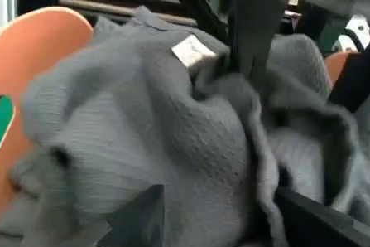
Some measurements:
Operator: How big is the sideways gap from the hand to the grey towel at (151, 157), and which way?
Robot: Left 28 millimeters
